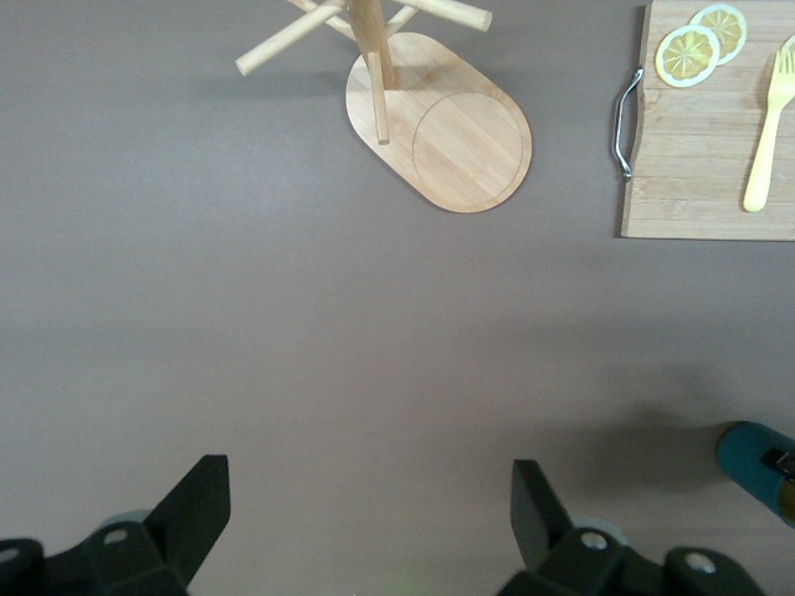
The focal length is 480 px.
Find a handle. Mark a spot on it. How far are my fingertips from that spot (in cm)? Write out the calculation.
Where the fingertips would meet: at (371, 485), depth ~ 16.4 cm
Handle: at (758, 189), depth ~ 51.1 cm
Forward = object depth - fingertip depth = 51.1 - 16.4 = 34.7 cm
Right of the fingertips ~ 39.3 cm
Down from the fingertips ~ -18.4 cm
Straight-line distance = sqrt(forward**2 + right**2 + down**2) = sqrt(34.7**2 + 39.3**2 + (-18.4)**2) = 55.6 cm
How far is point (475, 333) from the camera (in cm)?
57.2
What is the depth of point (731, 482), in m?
0.600
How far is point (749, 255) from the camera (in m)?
0.543
